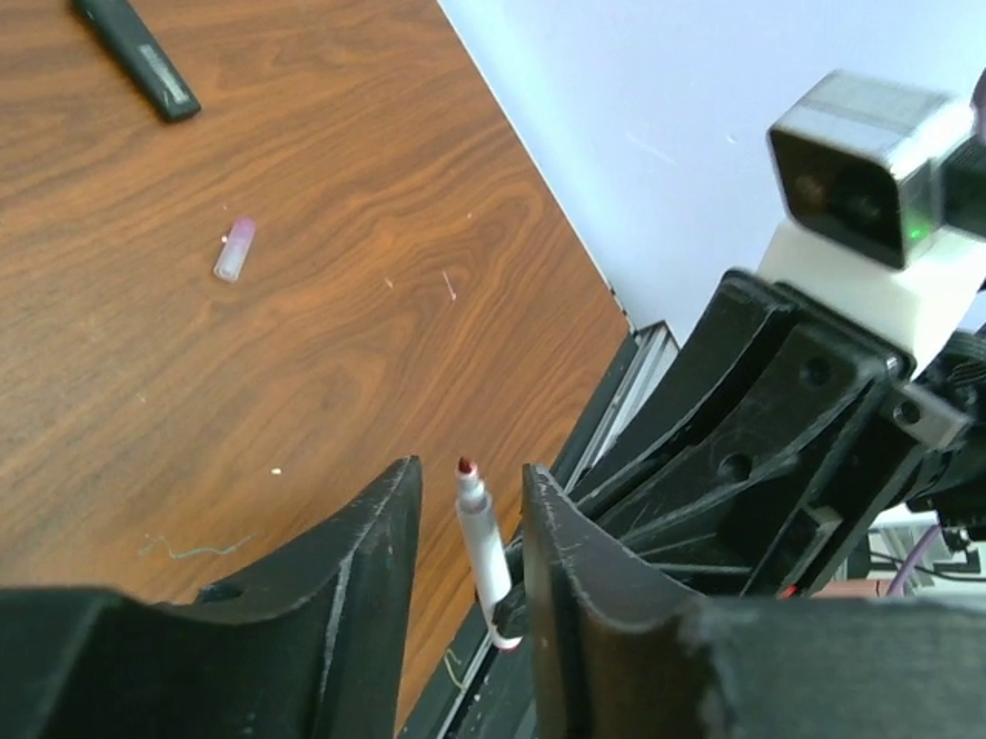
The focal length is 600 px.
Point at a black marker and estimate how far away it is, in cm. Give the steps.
Location: (139, 59)
Edges: (123, 65), (156, 40)
Span in pixels = √((156 − 123)² + (65 − 40)²) = 41 px
True span ≈ 2.4 cm
Distance from the camera = focal length × true span / span in pixels = 600 × 2.4 / 41 = 35.1 cm
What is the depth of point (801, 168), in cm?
16.1
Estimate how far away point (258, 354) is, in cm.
34.7
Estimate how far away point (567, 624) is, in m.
0.06
